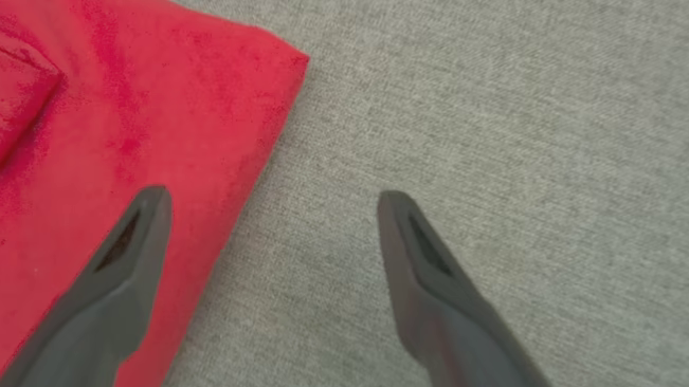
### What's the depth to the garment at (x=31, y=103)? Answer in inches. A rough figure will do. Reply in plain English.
In camera coordinates, the garment at (x=31, y=103) has a depth of 6 inches.

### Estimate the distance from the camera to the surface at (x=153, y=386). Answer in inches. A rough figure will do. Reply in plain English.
The surface at (x=153, y=386) has a depth from the camera of 6 inches.

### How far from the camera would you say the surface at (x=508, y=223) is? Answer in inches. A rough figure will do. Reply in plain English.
The depth of the surface at (x=508, y=223) is 6 inches.

